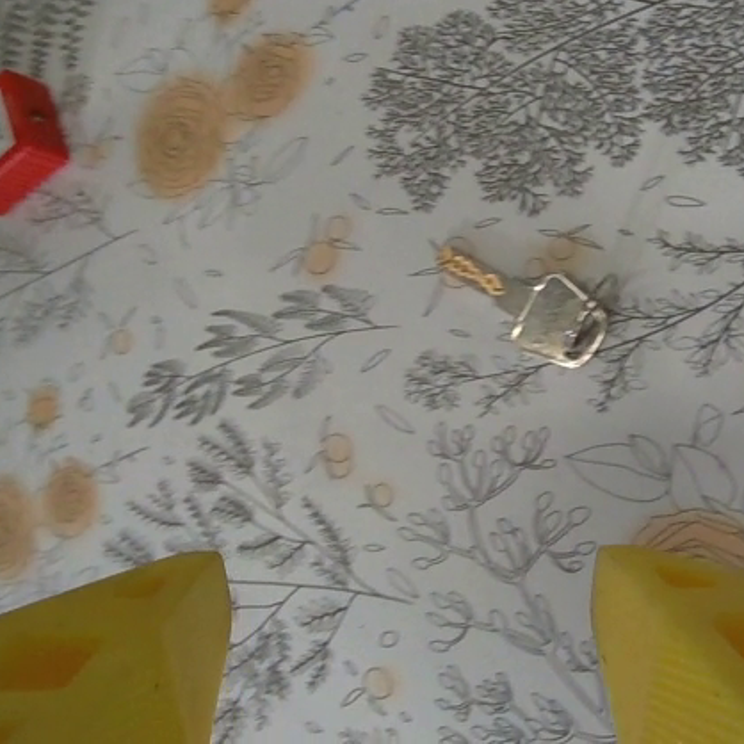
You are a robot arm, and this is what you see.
In image pixels, stepping by dx = x of the padlock minus x of the silver key near (558, 321) moves you which way, right or left? Answer: left
If the photo is revealed on screen with a downward wipe, which of the padlock or the silver key near (558, 321) shows up first? Answer: the padlock
Turned a quarter turn counterclockwise, would the padlock sit above the silver key near (558, 321) in the picture? Answer: no
